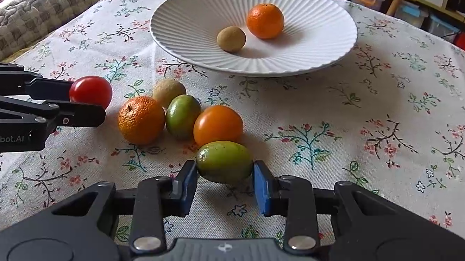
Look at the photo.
Would the white ribbed plate seen at <319, 34> be cut away before the middle if you cropped the photo bit by bit from its left side?
Answer: no
In the picture, if the orange tomato seen at <219, 123> slid a little to the left, would the sideways gap between the orange tomato seen at <219, 123> and the red tomato seen at <94, 90> widen?
Answer: no
Suppose a haze effect is added that grows stronger toward the top of the picture; which of the red tomato seen at <94, 90> or the mandarin seen at <264, 20> looks hazier?
Answer: the mandarin
Starting above the green fruit seen at <227, 162>, does the gripper need to move right in the image to reach the red tomato seen at <94, 90>?
Answer: no
Rotate this image 180 degrees: would the mandarin seen at <264, 20> then appear higher than the red tomato seen at <94, 90>?
Answer: no
